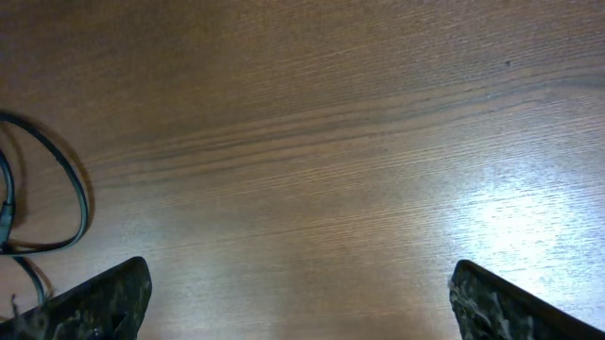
> Find the depth of the spot at (217, 78).
[A] 47.9 centimetres
[B] 24.4 centimetres
[B]
> Who's closer to the camera, the spot at (110, 273) or the spot at (26, 186)?
[A] the spot at (110, 273)
[B] the spot at (26, 186)
[A]
> Using depth, how far is the spot at (217, 78) from the spot at (416, 233)?
[A] 21.3 centimetres
[B] 33.7 centimetres
[A]
> Distance of the spot at (117, 19) from the lens?
[A] 12.4 centimetres
[B] 45.5 centimetres
[C] 6.5 centimetres
[D] 23.8 centimetres
[D]
> I'd like the distance from the camera to the spot at (560, 249).
[A] 25.8 centimetres
[B] 18.0 centimetres
[A]
